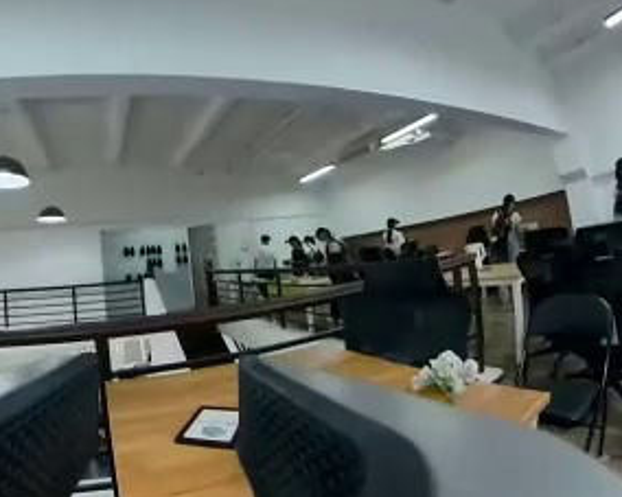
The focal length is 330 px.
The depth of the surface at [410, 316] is 1.39 m.
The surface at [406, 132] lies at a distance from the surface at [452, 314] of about 4.64 m.
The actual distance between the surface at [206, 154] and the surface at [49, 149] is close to 3.08 m.
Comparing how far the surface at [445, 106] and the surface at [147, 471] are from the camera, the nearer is the surface at [147, 471].
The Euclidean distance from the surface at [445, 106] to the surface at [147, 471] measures 2.90 m.
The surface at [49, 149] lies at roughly 4.27 m from the camera.
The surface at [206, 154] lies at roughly 6.19 m from the camera.
